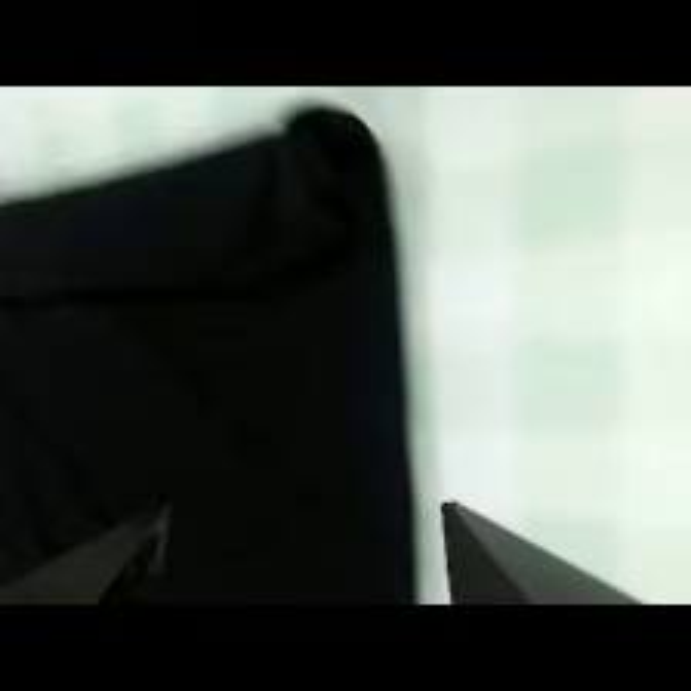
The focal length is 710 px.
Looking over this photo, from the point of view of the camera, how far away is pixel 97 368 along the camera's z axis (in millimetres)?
416

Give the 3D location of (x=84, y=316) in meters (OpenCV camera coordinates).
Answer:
(-0.126, -0.040, 0.415)

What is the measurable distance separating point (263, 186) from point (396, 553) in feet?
0.621

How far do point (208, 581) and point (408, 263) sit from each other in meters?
0.210

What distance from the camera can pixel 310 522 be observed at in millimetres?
365

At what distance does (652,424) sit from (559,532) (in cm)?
6.2

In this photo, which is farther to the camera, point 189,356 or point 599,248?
point 189,356

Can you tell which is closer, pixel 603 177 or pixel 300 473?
pixel 603 177

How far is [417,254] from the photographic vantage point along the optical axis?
0.311m

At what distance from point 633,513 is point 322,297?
0.163 metres

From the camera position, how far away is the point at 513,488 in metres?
0.309

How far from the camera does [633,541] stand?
28.4cm

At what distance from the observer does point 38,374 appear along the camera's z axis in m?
0.442

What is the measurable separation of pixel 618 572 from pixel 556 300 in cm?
11.4

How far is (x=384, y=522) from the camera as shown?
0.345 meters

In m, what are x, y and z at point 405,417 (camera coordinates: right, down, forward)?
(0.050, 0.016, 0.331)

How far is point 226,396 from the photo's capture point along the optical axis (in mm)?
375

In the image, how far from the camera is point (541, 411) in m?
0.293

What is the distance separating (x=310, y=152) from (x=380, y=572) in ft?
0.671

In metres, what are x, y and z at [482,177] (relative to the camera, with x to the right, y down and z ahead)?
(0.074, -0.084, 0.287)
